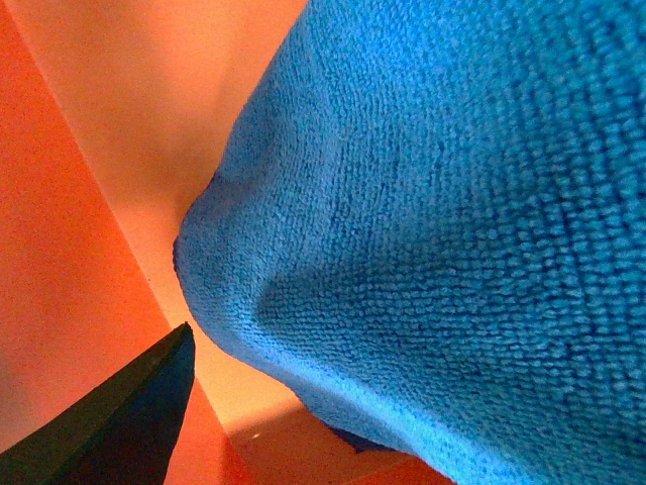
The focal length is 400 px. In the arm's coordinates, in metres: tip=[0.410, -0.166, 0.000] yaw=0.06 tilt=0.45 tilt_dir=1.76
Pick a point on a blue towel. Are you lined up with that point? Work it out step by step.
Blue towel: pixel (443, 201)
Going straight down, the gripper lands at: (354, 337)
Error right in the image ≈ 0.014 m
Error up in the image ≈ 0.033 m
Image right, in the arm's axes = (cos(yaw), sin(yaw)) = (cos(0.06), sin(0.06)) = (0.998, 0.060)
Image up, in the arm's axes = (-sin(yaw), cos(yaw)) = (-0.060, 0.998)
Move = error right · image right + error up · image up = 0.014 · (0.998, 0.060) + 0.033 · (-0.060, 0.998) = (0.012, 0.034) m
New position = tip + move = (0.410, -0.166) + (0.012, 0.034) = (0.422, -0.132) m
Distance to move = √(0.012² + 0.034²) = 0.036 m
Lined up (within 0.02 m)? 0.036 ≥ 0.02, so no
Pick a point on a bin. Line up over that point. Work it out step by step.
Bin: pixel (111, 132)
Going straight down, the gripper lands at: (354, 337)
Error right in the image ≈ -0.116 m
Error up in the image ≈ 0.069 m
Image right, in the arm's axes = (cos(yaw), sin(yaw)) = (cos(0.06), sin(0.06)) = (0.998, 0.060)
Image up, in the arm's axes = (-sin(yaw), cos(yaw)) = (-0.060, 0.998)
Move = error right · image right + error up · image up = -0.116 · (0.998, 0.060) + 0.069 · (-0.060, 0.998) = (-0.120, 0.062) m
New position = tip + move = (0.410, -0.166) + (-0.120, 0.062) = (0.290, -0.104) m
Distance to move = √((-0.120)² + 0.062²) = 0.135 m
Lined up already (within 0.02 m)? 0.135 ≥ 0.02, so no
